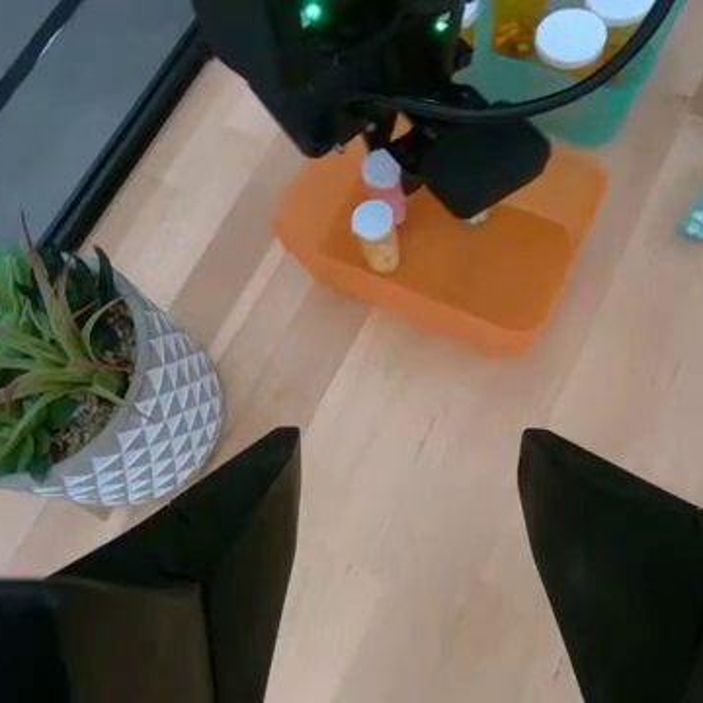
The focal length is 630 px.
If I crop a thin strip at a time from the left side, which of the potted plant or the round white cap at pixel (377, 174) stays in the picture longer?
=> the round white cap
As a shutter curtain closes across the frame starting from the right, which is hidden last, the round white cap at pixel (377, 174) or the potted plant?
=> the potted plant
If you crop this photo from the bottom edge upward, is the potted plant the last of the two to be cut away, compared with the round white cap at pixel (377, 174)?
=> no
